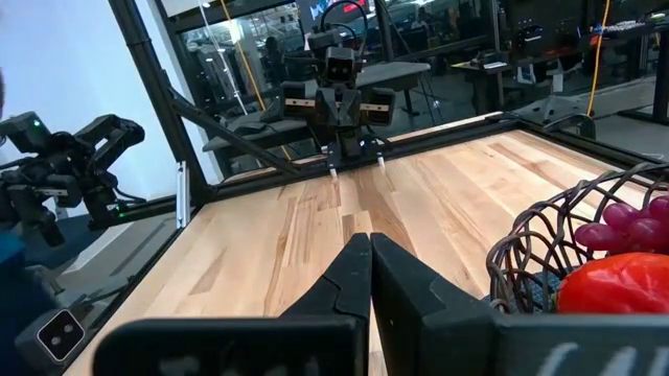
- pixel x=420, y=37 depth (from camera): 3.49 metres
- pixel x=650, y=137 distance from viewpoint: 2.54 metres
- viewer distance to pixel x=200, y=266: 0.51 metres
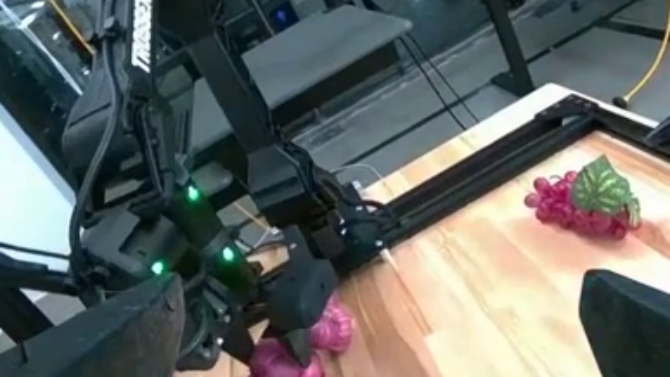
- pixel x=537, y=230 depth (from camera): 0.60 metres
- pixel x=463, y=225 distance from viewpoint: 0.67 metres
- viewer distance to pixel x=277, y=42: 1.47 metres
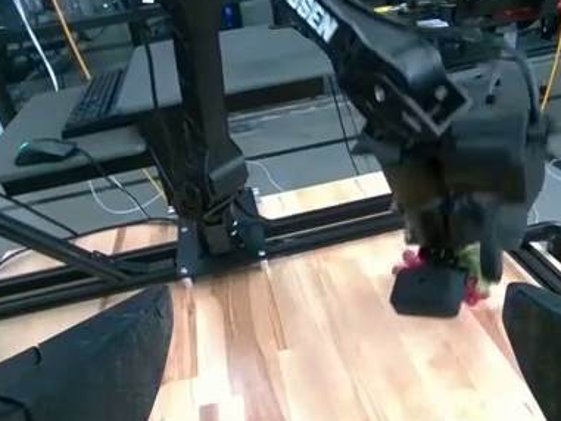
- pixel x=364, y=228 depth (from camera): 0.68 metres
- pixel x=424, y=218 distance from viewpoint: 0.45 metres
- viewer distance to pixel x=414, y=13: 2.44 metres
